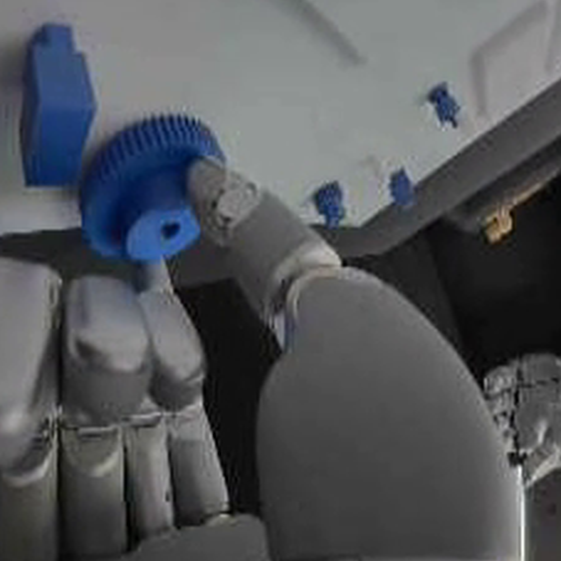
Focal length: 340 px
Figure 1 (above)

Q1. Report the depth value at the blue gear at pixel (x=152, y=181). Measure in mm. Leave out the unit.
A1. 118

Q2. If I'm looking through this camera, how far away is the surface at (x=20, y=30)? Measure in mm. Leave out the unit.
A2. 55

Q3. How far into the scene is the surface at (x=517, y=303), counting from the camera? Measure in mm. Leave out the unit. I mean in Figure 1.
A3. 2357

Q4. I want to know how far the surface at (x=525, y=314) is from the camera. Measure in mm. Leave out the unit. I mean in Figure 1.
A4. 2330

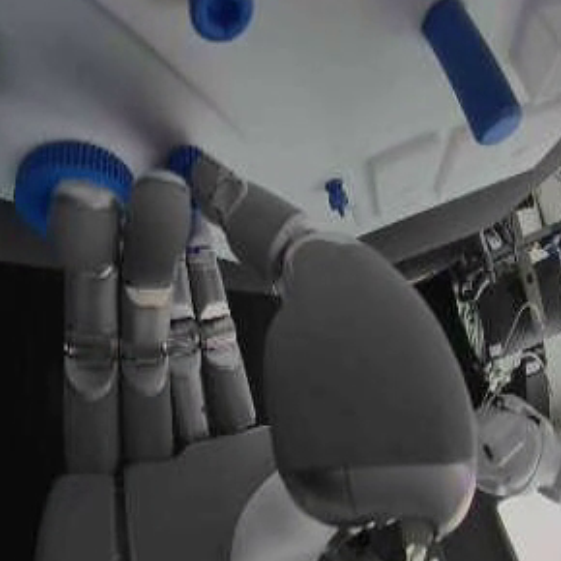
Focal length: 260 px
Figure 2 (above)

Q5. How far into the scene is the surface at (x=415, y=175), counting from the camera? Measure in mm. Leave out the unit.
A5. 182

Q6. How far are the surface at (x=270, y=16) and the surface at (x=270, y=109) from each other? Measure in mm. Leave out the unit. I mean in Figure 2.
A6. 38

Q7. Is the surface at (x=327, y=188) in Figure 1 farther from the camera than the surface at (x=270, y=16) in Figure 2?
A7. Yes.

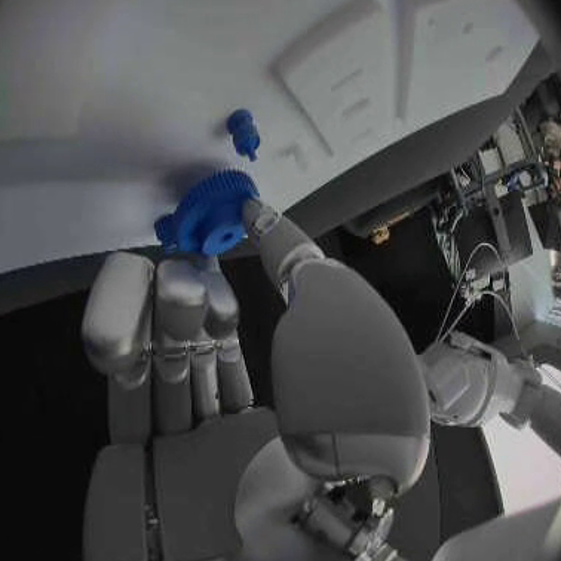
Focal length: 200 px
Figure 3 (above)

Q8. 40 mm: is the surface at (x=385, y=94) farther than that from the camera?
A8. Yes.

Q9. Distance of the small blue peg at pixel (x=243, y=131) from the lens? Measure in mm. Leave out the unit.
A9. 85

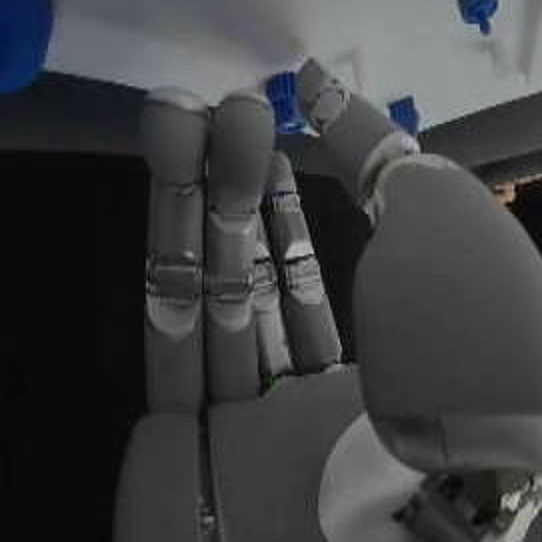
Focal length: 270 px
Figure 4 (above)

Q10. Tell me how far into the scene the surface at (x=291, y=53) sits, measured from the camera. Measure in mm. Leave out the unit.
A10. 101

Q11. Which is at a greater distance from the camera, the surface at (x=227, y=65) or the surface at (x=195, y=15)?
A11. surface at (x=227, y=65)

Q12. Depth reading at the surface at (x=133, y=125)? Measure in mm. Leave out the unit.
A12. 154

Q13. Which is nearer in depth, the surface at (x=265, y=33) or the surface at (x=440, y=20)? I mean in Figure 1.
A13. surface at (x=265, y=33)

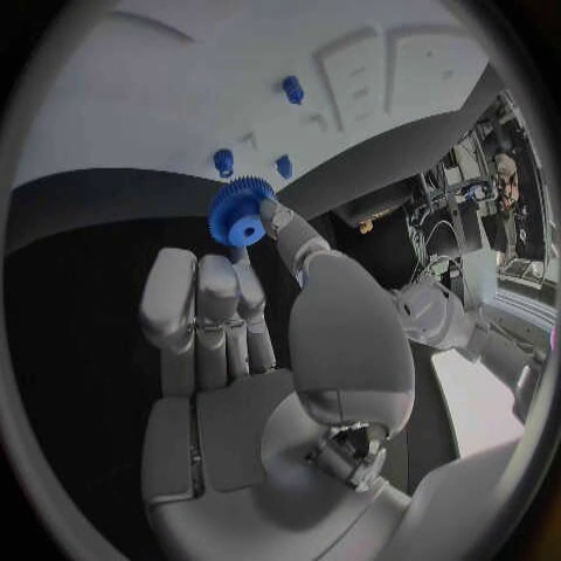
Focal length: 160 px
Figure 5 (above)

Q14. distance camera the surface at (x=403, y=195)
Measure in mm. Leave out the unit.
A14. 864

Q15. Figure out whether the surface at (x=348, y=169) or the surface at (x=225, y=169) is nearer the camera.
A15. surface at (x=225, y=169)

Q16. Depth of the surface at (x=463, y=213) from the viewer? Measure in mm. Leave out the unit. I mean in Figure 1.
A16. 1230

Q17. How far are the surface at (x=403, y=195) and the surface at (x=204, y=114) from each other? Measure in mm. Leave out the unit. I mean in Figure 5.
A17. 1311

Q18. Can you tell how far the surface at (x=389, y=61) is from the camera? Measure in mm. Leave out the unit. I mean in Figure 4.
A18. 106

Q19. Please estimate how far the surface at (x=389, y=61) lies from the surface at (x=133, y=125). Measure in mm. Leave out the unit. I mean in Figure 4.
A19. 155

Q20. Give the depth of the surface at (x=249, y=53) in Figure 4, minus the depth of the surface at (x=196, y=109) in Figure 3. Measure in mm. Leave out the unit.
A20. 27

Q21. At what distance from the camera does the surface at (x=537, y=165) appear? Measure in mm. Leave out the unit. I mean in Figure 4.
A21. 695

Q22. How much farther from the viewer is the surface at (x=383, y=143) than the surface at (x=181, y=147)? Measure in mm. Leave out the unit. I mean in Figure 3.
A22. 85

